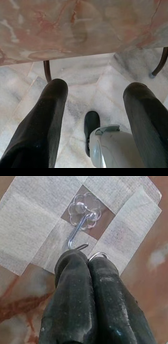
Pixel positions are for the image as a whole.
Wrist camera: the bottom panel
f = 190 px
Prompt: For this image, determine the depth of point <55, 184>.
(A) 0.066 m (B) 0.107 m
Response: B

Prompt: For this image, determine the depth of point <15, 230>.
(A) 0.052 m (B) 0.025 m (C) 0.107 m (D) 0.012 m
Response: C

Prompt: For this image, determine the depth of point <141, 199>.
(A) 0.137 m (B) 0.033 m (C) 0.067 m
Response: A

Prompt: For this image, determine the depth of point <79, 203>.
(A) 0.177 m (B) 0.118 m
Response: B

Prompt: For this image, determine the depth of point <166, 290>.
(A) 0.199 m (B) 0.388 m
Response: A

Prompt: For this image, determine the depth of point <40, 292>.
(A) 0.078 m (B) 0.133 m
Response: B

